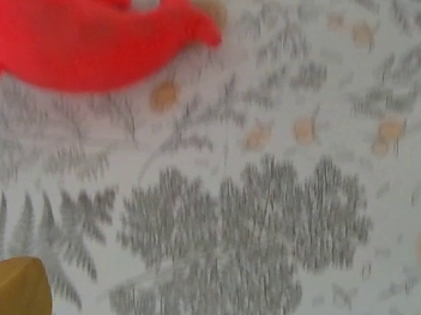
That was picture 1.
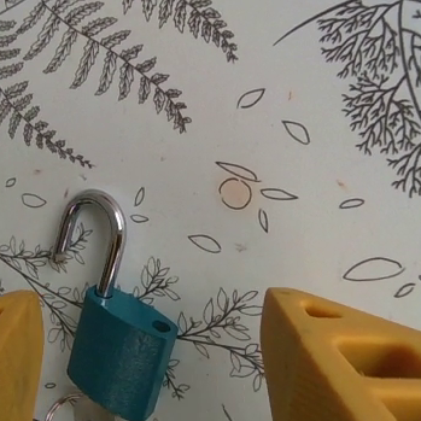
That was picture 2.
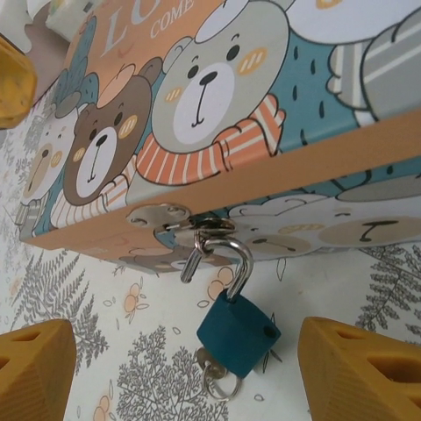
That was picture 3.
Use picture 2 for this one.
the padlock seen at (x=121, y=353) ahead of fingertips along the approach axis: 1 centimetre.
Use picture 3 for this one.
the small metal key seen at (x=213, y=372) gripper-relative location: Right 1 centimetre / down 5 centimetres / forward 3 centimetres.
